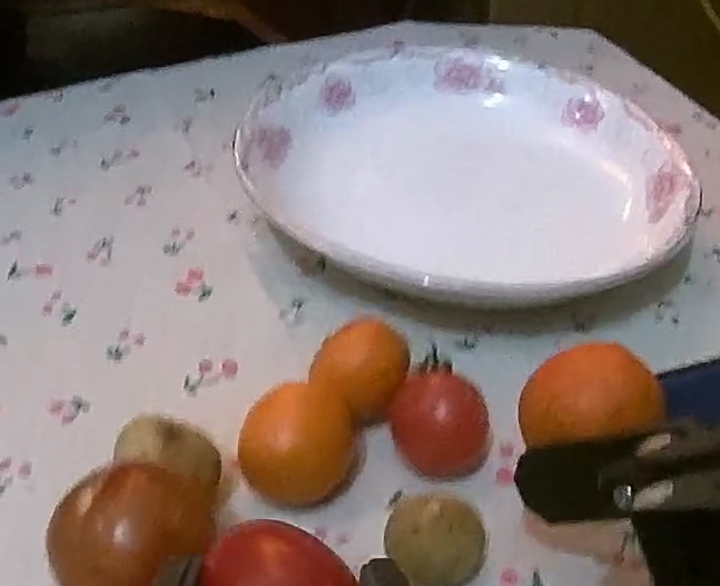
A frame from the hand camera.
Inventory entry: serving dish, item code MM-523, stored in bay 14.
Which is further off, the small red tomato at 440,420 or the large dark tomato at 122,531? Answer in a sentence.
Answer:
The small red tomato is further.
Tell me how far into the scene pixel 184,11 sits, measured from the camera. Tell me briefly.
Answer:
Maybe 469 millimeters.
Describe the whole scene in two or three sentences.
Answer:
An empty white oval dish with pink flowers around its rim sits on a table covered by a light cloth with a small red and green print. In front of it is a scattered group of round produce in orange, red, brownish and dull green tones. Dark gripper parts are visible at the bottom and on the right.
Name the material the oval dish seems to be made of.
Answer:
Glazed ceramic or porcelain
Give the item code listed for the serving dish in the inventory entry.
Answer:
MM-523
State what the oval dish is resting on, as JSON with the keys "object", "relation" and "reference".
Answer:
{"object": "oval dish", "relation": "on", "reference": "patterned tablecloth"}
